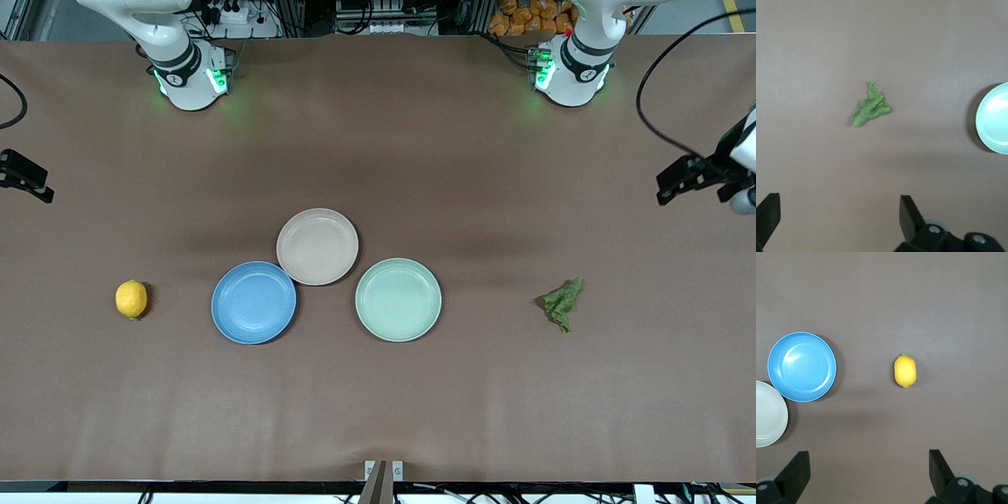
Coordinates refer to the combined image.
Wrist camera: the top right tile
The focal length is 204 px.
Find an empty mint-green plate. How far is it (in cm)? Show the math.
Position in the image: (999, 118)
Edges: (997, 85), (997, 152)
Size in pixels = 152 − 85 = 67 px
True size ≈ 18.3 cm
Depth = focal length × true size ÷ size in pixels = 204 × 18.3 ÷ 67 = 55.7 cm
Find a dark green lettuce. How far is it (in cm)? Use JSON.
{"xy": [871, 106], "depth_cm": 54.9}
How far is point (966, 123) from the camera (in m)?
0.573
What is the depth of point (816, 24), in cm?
54.4
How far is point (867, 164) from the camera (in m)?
0.591
